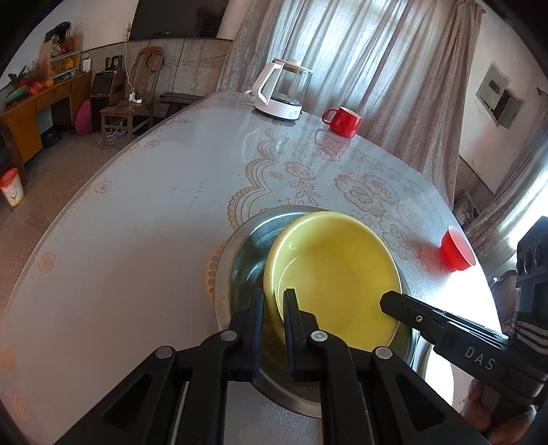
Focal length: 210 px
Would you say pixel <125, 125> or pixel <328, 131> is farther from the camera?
My answer is pixel <125, 125>.
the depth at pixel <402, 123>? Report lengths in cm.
About 131.1 cm from the camera.
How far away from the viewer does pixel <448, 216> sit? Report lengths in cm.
It's 54.1 cm away.
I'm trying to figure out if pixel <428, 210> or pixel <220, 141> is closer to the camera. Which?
Pixel <220, 141> is the nearer one.
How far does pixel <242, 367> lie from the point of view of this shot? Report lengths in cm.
About 6.4 cm from the camera.
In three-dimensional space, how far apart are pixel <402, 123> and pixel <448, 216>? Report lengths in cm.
Close to 127.0 cm.
